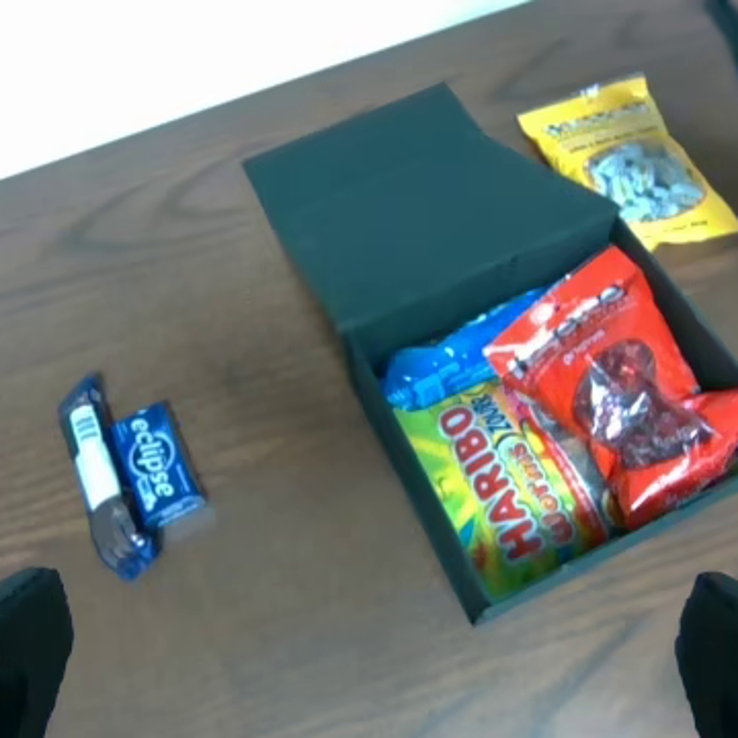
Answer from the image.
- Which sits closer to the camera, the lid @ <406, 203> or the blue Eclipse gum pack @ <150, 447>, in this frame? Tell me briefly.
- It looks like the blue Eclipse gum pack is nearer.
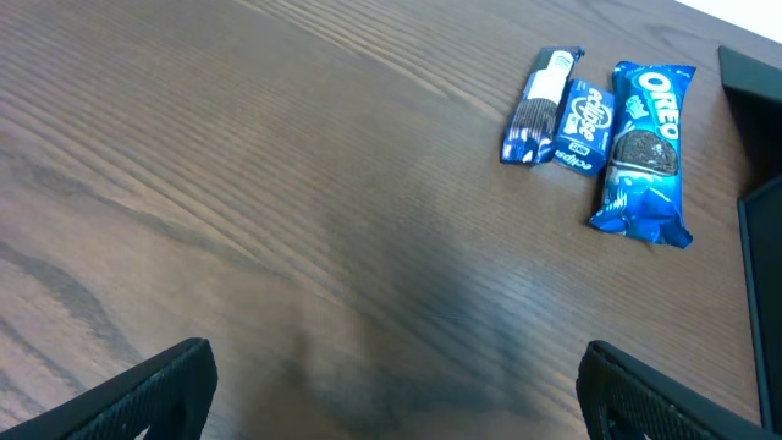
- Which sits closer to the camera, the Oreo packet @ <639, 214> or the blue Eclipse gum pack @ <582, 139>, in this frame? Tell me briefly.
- It looks like the Oreo packet is nearer.
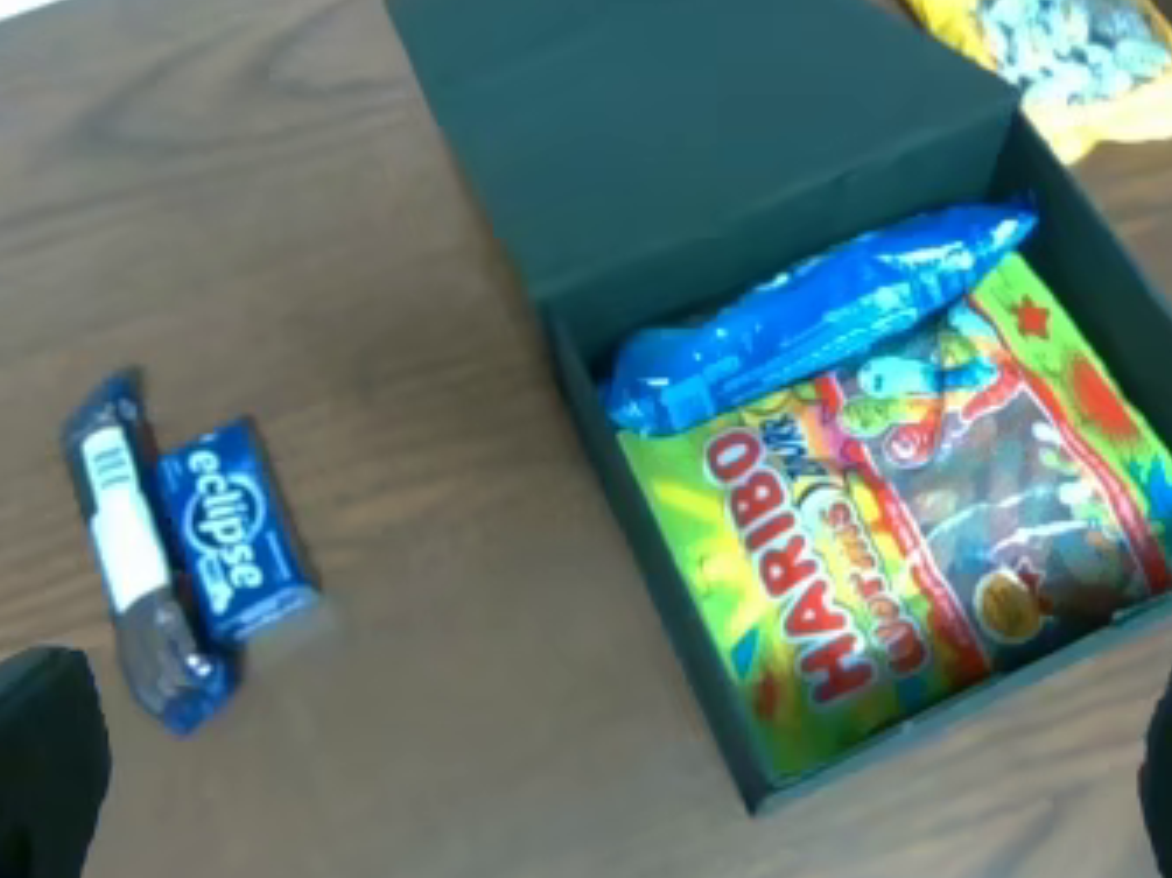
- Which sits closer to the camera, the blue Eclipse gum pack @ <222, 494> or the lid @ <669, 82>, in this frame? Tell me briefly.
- It looks like the blue Eclipse gum pack is nearer.
